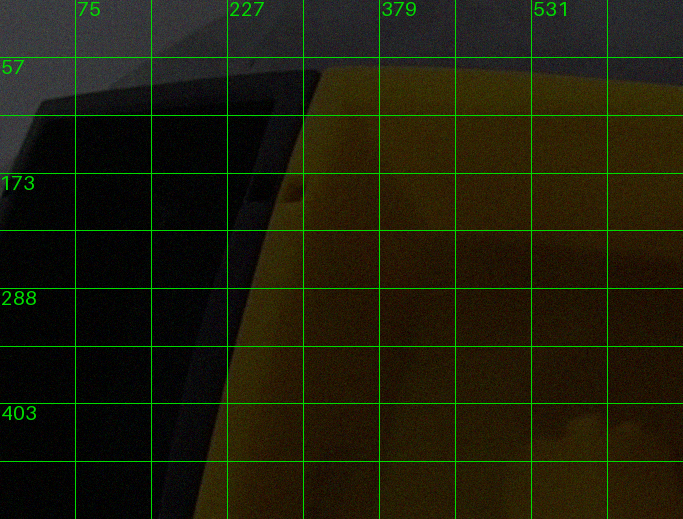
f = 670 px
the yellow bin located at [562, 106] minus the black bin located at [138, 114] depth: -5.5 centimetres
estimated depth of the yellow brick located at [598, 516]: 13.8 centimetres
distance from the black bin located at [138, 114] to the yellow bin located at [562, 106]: 12.3 centimetres
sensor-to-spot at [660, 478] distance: 14.7 centimetres
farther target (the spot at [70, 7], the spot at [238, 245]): the spot at [70, 7]
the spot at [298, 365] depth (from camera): 15.0 centimetres
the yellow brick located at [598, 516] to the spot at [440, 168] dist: 9.7 centimetres
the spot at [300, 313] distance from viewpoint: 14.8 centimetres
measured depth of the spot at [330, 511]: 16.6 centimetres
